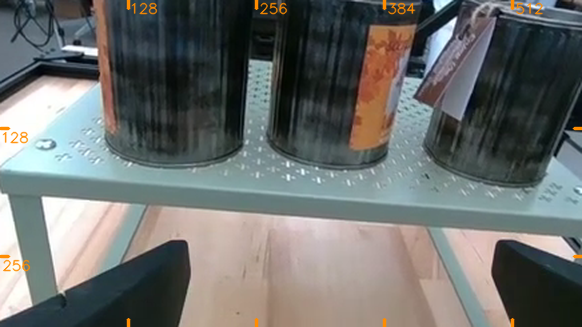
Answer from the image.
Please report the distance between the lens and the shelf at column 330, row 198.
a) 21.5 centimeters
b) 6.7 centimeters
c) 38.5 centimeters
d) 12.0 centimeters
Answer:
a
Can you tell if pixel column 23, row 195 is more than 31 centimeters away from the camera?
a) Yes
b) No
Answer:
b
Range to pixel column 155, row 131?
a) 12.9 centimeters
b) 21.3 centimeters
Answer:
b
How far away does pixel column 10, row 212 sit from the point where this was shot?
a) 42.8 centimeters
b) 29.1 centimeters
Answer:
a
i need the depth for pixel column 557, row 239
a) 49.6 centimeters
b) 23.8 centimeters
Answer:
a
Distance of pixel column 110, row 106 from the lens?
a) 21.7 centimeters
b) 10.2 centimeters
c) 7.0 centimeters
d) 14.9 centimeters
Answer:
a
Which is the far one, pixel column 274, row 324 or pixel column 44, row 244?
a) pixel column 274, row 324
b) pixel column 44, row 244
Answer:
a
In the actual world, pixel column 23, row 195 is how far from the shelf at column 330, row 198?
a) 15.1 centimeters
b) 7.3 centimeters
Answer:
a
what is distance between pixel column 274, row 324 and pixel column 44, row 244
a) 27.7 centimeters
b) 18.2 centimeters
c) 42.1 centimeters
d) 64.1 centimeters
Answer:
b
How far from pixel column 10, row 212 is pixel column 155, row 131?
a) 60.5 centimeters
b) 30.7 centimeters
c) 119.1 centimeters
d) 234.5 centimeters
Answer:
b
